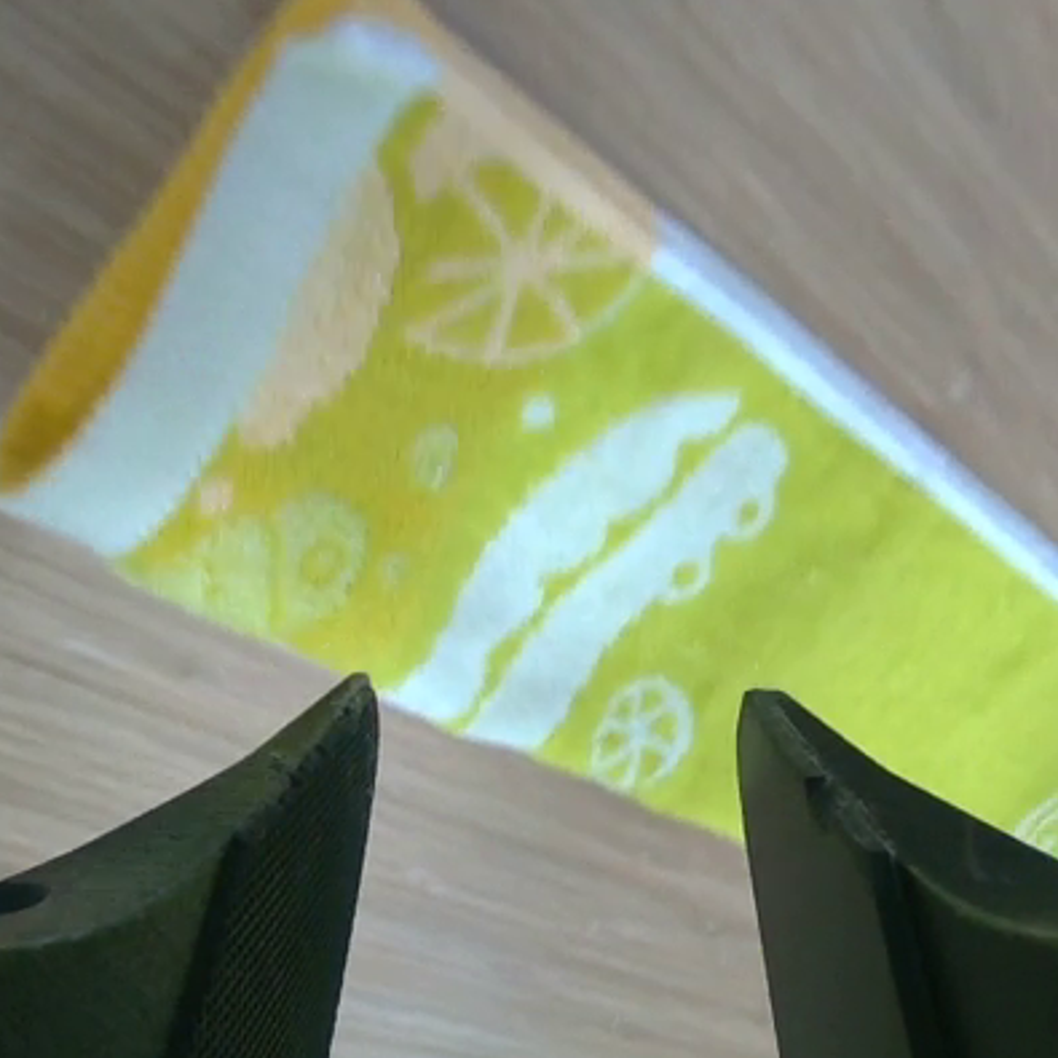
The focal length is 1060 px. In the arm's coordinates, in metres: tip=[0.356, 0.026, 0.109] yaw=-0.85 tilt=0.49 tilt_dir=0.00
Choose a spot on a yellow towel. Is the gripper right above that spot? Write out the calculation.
Yellow towel: pixel (405, 400)
Going straight down, the gripper lands at: (429, 462)
Offset right in the picture ≈ -0.004 m
Offset up in the picture ≈ 0.015 m
Picture right, in the arm's axes = (cos(yaw), sin(yaw)) = (cos(-0.85), sin(-0.85)) = (0.660, -0.751)
Picture up, in the arm's axes = (-sin(yaw), cos(yaw)) = (0.751, 0.660)
Move = offset right × picture right + offset up × picture up = -0.004 × (0.660, -0.751) + 0.015 × (0.751, 0.660) = (0.009, 0.013) m
New position = tip + move = (0.356, 0.026) + (0.009, 0.013) = (0.365, 0.039) m
Distance to move = √(0.009² + 0.013²) = 0.016 m
Lined up (within 0.02 m)? 0.016 < 0.02, so yes
